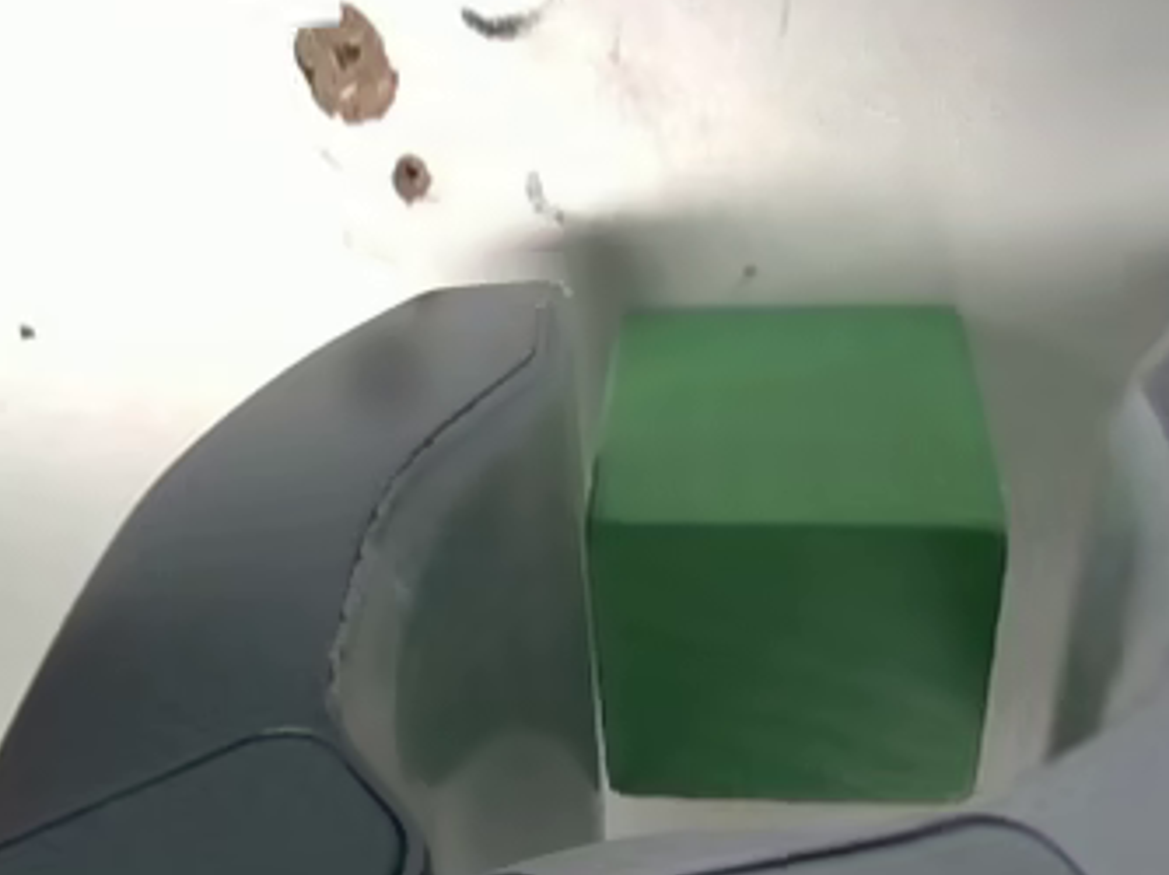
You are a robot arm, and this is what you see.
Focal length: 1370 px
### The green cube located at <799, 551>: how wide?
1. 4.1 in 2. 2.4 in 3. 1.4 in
3

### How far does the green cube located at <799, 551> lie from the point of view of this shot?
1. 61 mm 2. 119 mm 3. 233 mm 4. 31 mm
2

